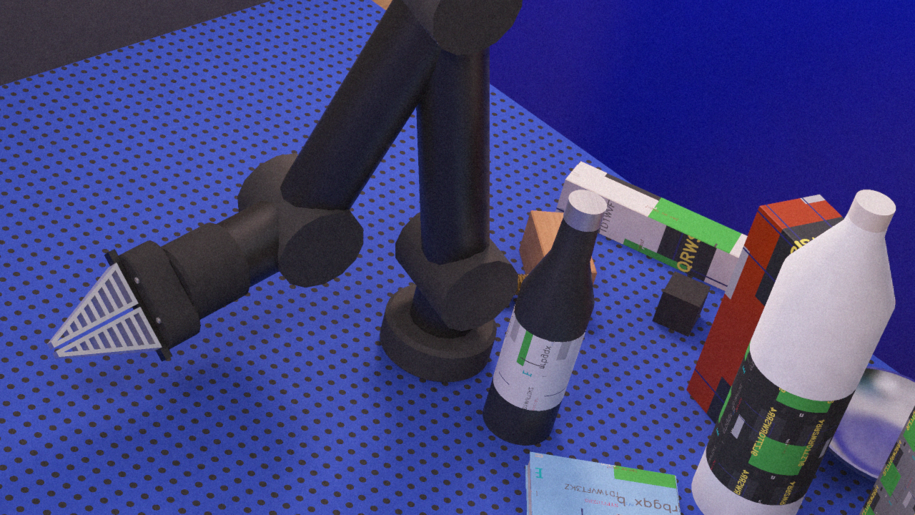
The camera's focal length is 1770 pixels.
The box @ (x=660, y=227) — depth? 168 centimeters
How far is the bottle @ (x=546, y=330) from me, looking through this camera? 138 centimeters
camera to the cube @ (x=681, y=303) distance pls 160 centimeters
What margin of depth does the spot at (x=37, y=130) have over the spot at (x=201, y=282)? 32 centimeters
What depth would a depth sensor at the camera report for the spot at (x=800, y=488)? 140 centimeters
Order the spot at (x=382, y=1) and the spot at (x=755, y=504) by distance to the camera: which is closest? the spot at (x=755, y=504)
